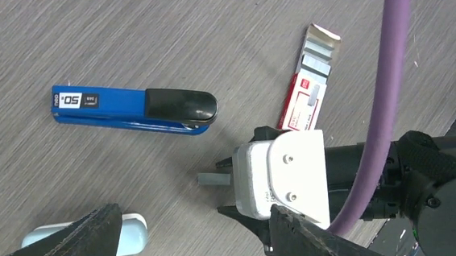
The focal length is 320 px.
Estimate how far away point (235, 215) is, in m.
0.294
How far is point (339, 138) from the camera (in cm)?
37.7
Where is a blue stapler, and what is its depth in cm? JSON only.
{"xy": [176, 111], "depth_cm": 27.0}
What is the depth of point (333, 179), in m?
0.224
